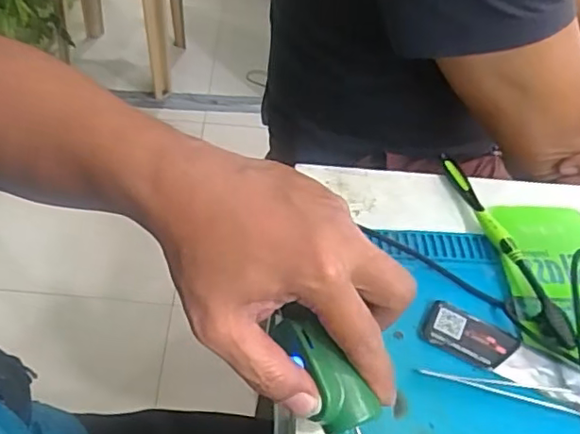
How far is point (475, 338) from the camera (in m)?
0.36
